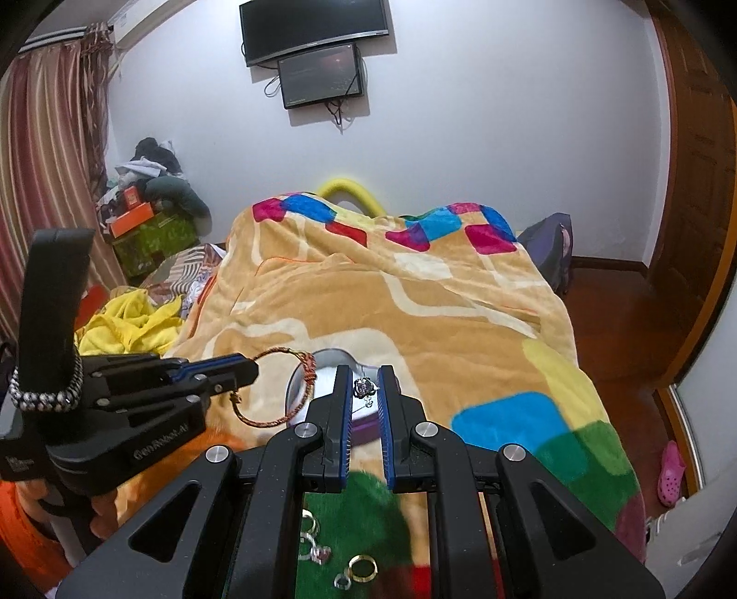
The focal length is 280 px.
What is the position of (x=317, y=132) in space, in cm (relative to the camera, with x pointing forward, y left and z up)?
(124.7, 21.2, 87.6)

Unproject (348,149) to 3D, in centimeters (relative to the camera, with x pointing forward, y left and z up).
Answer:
(128.4, 5.5, 78.0)

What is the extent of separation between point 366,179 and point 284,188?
45.9cm

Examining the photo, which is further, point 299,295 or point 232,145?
point 232,145

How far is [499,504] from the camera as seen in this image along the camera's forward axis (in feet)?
0.184

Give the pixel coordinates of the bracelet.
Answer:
[302, 396]

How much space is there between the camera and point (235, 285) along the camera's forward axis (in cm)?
57.7

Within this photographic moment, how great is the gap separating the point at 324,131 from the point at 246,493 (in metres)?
1.504

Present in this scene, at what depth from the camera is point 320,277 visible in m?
0.398

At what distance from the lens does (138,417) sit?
0.091m

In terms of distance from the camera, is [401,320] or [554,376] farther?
[401,320]

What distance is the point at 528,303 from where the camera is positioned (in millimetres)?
456

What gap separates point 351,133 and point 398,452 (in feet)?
4.795

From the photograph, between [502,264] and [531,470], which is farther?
[502,264]

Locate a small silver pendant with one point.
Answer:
(364,387)

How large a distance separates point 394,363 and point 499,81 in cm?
143.4

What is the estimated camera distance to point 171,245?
142.9cm

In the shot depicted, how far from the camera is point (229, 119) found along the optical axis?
1.229 m

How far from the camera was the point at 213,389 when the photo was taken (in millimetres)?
140

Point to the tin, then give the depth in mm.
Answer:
(323, 362), 276 mm
